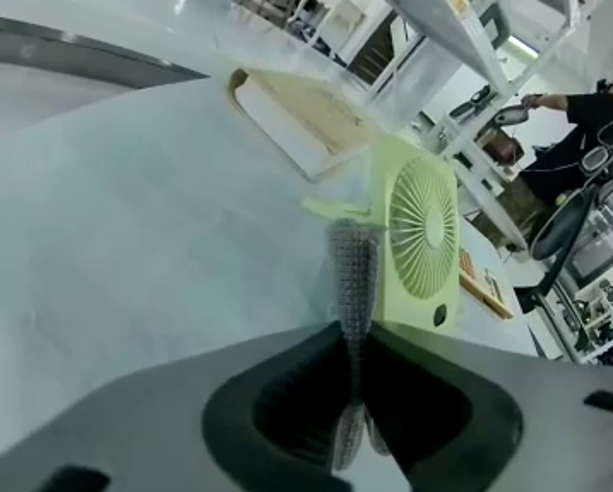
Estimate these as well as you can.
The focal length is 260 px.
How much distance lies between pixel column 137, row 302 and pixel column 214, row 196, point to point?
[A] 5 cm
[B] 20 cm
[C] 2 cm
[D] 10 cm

D

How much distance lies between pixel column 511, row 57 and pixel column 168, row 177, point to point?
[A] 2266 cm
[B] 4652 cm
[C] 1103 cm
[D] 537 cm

D

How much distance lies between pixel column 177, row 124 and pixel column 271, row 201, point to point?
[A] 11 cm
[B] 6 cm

A

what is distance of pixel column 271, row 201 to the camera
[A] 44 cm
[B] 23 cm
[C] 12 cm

B

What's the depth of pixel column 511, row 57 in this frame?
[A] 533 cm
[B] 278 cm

B

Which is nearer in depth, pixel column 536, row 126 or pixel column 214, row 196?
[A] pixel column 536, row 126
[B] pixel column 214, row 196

B

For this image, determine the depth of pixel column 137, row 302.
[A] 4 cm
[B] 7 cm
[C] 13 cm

C

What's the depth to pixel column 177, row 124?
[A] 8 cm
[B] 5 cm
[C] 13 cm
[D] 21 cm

D

